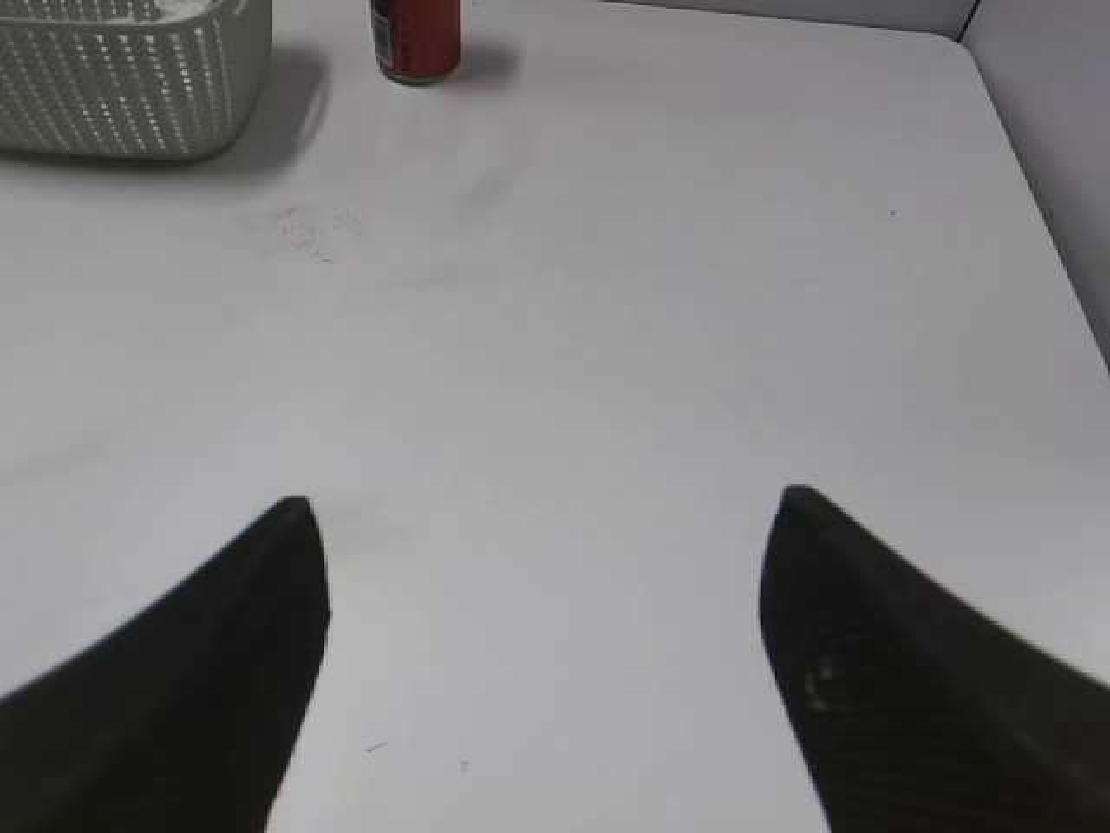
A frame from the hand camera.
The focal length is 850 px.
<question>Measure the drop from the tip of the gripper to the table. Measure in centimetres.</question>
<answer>20.4 cm.</answer>
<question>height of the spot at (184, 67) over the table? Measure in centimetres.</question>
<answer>6.6 cm.</answer>
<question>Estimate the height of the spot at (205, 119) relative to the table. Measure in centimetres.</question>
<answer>3.2 cm.</answer>
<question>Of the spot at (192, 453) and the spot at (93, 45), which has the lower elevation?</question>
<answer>The spot at (192, 453).</answer>
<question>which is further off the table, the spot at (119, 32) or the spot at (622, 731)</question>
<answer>The spot at (119, 32).</answer>
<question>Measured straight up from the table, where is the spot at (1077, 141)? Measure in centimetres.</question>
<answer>2.4 cm.</answer>
